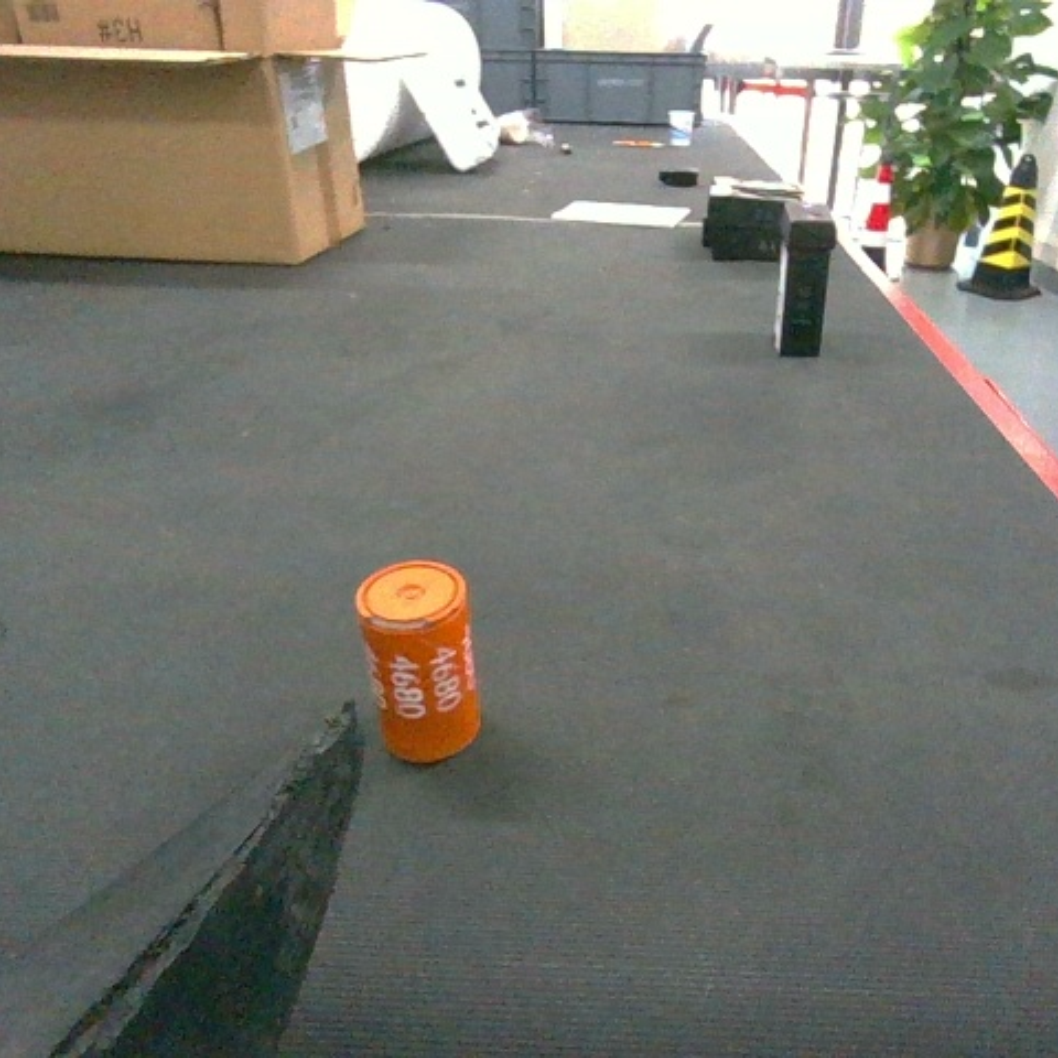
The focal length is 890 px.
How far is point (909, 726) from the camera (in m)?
0.426
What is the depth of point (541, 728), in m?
0.420
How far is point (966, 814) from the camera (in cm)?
38.0
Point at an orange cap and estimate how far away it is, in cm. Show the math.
Location: (417, 657)
Opposite edges: (404, 563), (446, 759)
Span in pixels = √((446 - 404)² + (759 - 563)²) = 200 px
Real span ≈ 9.0 cm
Distance from the camera = focal length × real span / span in pixels = 890 × 9.0 / 200 = 40.0 cm
